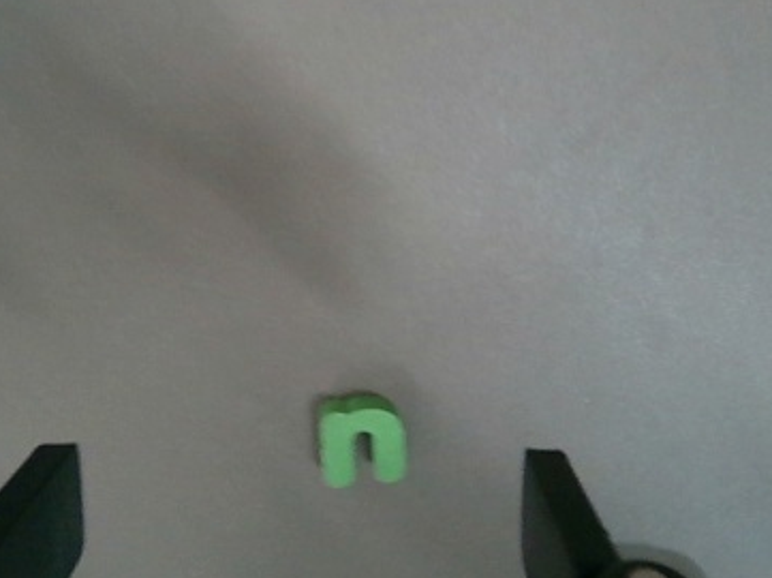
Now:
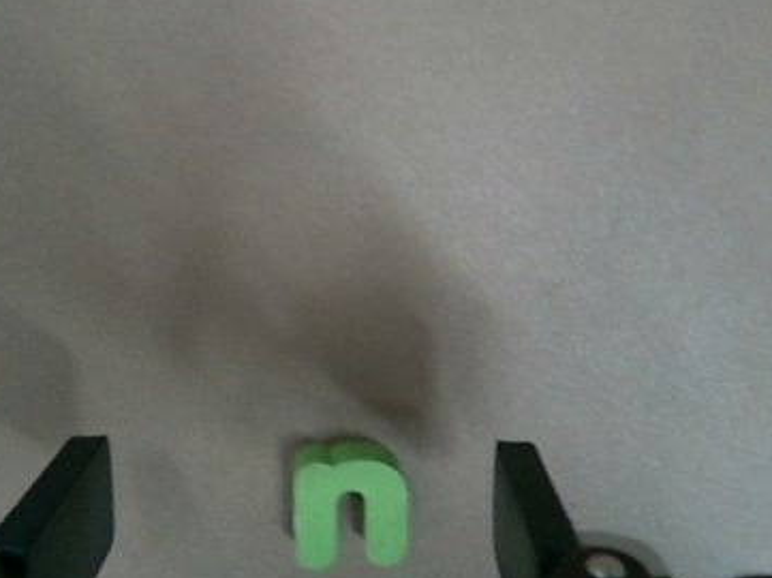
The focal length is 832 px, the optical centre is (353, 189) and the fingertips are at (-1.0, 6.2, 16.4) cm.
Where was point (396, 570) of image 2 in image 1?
[398, 486]
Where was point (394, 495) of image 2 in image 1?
[394, 433]
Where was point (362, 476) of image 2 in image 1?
[369, 420]
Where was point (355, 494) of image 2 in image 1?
[365, 433]
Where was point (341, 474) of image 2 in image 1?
[353, 419]
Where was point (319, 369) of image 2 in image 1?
[333, 339]
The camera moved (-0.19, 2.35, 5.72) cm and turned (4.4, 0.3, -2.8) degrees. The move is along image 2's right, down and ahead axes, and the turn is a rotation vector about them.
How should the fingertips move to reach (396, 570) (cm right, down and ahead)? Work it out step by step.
Match in image 1: (398, 486)
Lens distortion: small
Without the rotation = (398, 486) rotated by (-4.4, -0.3, 2.8) degrees = (378, 562)
Disparity in x = 378 − 396 = -18 px
Pixels from centre = 378 − 353 = 25 px
Depth = (focal length × move right − pixels from centre × move ahead) ÷ disparity = (832 × (-0.19) − 25 × 5.72) ÷ (-18) = (-158.08 − 143) ÷ (-18) = -301.08 ÷ (-18) = 16.7 cm
Right of the camera = (x − centre x) × depth ÷ focal length = (396 − 353) × 16.7 ÷ 832 = 0.9 cm
Down from the camera = (y − centre y) × depth ÷ focal length = (570 − 189) × 16.7 ÷ 832 = 7.6 cm
Offset = (right, down, depth) − fingertips = (0.9, 7.6, 16.7) − (-1.0, 6.2, 16.4) = (1.9, 1.4, 0.3) cm
Between the fingers? maybe
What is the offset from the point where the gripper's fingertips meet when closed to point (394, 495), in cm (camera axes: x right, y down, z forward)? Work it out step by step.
Match in image 1: (394, 433)
Lens distortion: small
Without the rotation = (394, 433) rotated by (-4.4, -0.3, 2.8) degrees = (377, 506)
Disparity in x = 377 − 394 = -17 px
Pixels from centre = 377 − 353 = 24 px
Depth = (focal length × move right − pixels from centre × move ahead) ÷ disparity = (832 × (-0.19) − 24 × 5.72) ÷ (-17) = (-158.08 − 137.28) ÷ (-17) = -295.36 ÷ (-17) = 17.4 cm
Right of the camera = (x − centre x) × depth ÷ focal length = (394 − 353) × 17.4 ÷ 832 = 0.9 cm
Down from the camera = (y − centre y) × depth ÷ focal length = (495 − 189) × 17.4 ÷ 832 = 6.4 cm
Offset = (right, down, depth) − fingertips = (0.9, 6.4, 17.4) − (-1.0, 6.2, 16.4) = (1.9, 0.2, 1.0) cm
Between the fingers? maybe
